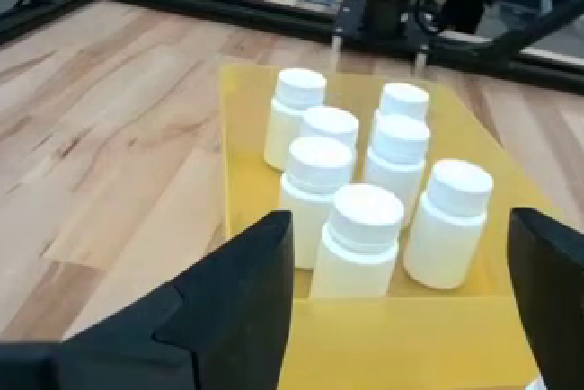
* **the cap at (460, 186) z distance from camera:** 32.4 centimetres
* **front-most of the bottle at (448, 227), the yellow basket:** the yellow basket
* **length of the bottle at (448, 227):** 7.5 centimetres
